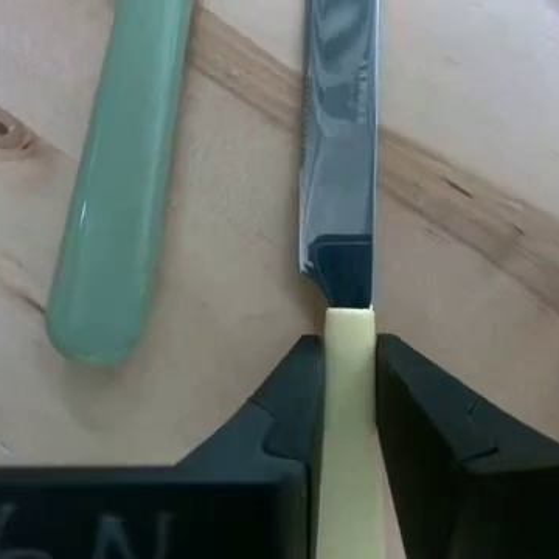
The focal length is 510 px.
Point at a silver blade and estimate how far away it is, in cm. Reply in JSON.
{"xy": [350, 222], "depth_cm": 10.5}
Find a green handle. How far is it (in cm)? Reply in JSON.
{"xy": [107, 253], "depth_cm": 10.2}
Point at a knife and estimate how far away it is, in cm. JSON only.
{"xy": [361, 525], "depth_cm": 10.6}
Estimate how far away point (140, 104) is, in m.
0.103
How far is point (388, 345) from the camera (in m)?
0.100
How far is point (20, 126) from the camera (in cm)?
11.0
